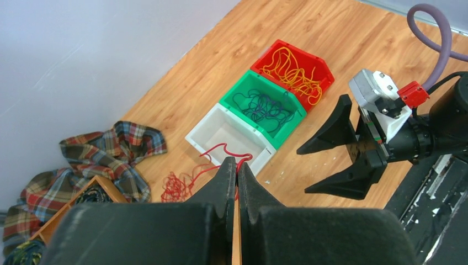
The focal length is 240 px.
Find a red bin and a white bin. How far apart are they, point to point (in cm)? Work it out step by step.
Red bin: at (267, 54), depth ≈ 62.6 cm
White bin: at (205, 122), depth ≈ 58.3 cm
Difference across the image ≈ 24.0 cm
Depth difference = 62.6 - 58.3 = 4.3 cm
Total distance = √(difference across the image² + depth difference²) = √(24.0² + 4.3²) = 24.4 cm
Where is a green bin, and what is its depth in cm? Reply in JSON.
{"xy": [235, 91], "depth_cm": 60.6}
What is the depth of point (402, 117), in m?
0.259
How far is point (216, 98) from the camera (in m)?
0.695
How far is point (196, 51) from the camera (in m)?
0.787
